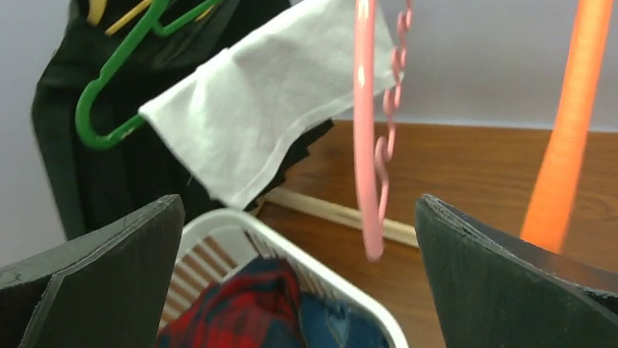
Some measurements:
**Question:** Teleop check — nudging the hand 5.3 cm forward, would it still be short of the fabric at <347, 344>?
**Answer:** No.

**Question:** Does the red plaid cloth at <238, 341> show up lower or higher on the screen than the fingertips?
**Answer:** Lower.

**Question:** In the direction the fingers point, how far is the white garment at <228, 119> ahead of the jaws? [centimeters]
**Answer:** Approx. 25.2 cm.

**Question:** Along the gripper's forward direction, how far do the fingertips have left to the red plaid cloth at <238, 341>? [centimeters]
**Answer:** Approx. 4.7 cm.

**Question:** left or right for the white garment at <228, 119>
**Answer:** Left.

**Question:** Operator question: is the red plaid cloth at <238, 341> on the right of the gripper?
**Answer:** No.

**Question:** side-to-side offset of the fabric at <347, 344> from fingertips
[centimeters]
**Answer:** Right 4.9 cm.

